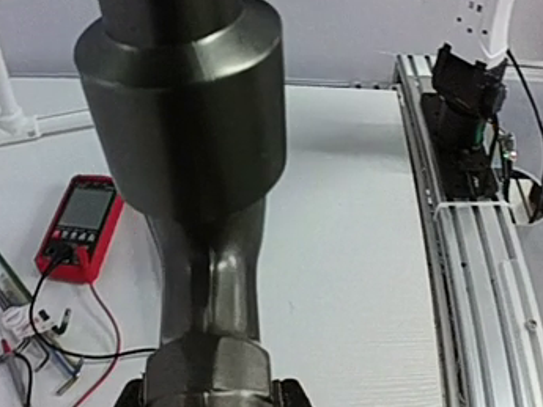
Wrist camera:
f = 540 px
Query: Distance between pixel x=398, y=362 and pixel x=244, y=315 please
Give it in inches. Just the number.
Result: 18.1
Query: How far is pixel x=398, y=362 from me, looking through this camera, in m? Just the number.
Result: 0.500
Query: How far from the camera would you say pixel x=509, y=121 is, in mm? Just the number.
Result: 728
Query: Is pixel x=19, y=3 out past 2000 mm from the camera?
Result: Nope
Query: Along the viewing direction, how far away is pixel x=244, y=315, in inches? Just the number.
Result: 3.3
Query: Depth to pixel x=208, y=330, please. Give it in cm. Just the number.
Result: 7.9
